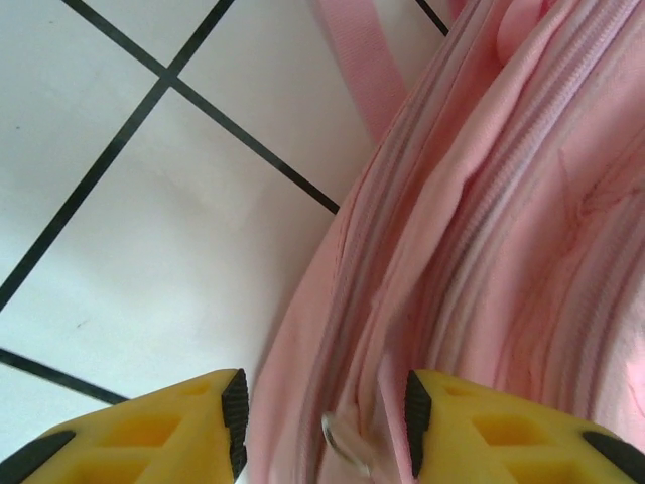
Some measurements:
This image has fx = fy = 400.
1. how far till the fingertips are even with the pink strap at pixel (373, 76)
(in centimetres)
11.4 centimetres
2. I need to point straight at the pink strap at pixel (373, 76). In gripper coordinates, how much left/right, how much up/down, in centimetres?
right: 2.0 centimetres / up: 6.1 centimetres
